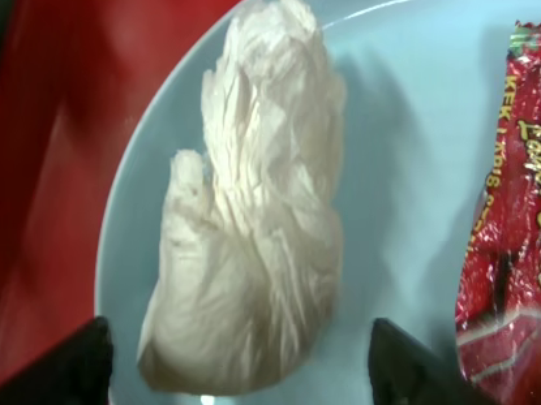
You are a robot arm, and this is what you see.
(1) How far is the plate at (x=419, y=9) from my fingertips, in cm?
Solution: about 8.8 cm
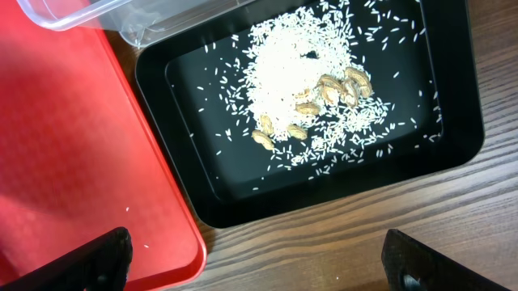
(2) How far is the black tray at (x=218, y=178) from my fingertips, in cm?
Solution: about 20.2 cm
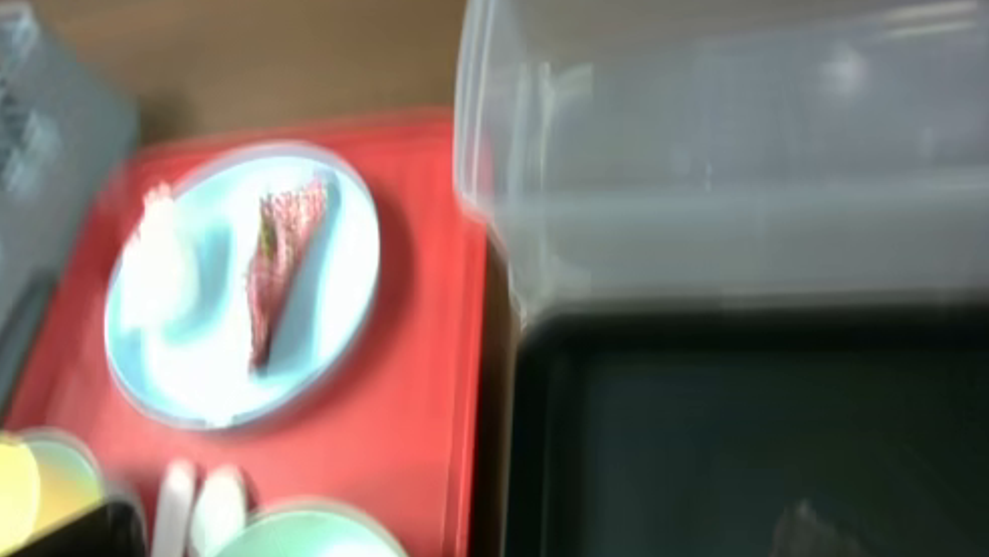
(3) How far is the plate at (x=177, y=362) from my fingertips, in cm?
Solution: about 34.4 cm
